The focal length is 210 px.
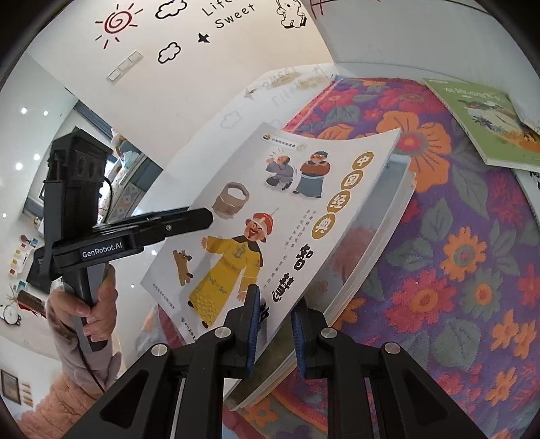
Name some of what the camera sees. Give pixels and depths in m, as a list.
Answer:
- desk (243,111): 0.401 m

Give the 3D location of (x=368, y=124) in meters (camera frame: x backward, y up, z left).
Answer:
(-0.190, 0.127, -0.108)

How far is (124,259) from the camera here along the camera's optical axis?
1.251 feet

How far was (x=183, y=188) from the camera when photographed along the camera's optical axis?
358mm

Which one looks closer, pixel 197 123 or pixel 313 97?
pixel 313 97

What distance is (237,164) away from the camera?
205 millimetres

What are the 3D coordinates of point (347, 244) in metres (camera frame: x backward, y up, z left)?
(-0.133, -0.004, -0.051)

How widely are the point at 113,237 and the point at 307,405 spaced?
6.71 inches

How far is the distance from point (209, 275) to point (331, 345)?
0.404 ft

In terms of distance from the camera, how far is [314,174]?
15.5cm

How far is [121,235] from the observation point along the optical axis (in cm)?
10.6

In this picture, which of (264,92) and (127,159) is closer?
(264,92)

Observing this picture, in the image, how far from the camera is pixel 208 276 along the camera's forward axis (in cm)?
16.6

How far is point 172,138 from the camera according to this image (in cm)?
112.8

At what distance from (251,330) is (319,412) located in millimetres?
92

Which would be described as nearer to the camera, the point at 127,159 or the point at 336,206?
the point at 336,206

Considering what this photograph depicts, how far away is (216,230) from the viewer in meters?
0.179

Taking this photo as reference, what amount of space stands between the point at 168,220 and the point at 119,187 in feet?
4.775
